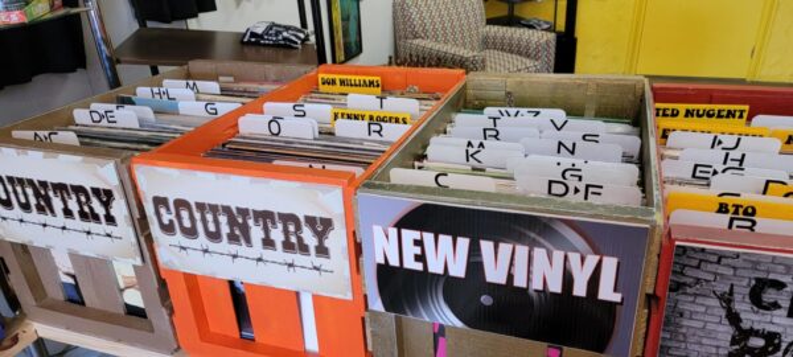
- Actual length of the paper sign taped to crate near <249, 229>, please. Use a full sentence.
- The estimate for the length of the paper sign taped to crate near <249, 229> is 29.0 cm.
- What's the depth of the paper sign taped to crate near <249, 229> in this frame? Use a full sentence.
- Seen from the camera, the paper sign taped to crate near <249, 229> lies at a depth of 99.0 cm.
